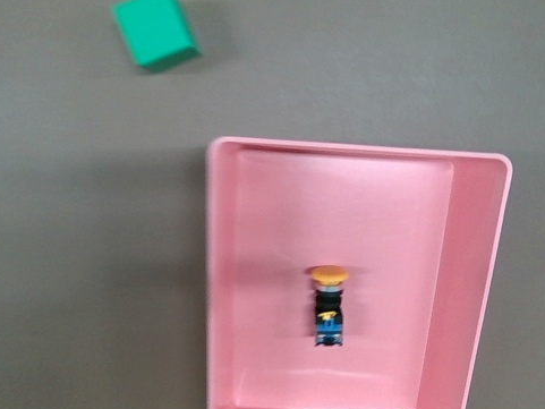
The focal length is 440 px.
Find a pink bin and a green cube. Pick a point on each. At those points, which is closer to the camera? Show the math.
Pink bin: pixel (409, 216), depth ≈ 45.4 cm
Green cube: pixel (156, 35), depth ≈ 36.2 cm
Comparison: 36.2 < 45.4
Answer: green cube
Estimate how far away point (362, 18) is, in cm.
39.9
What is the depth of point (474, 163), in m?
0.398
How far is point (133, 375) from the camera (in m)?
0.507
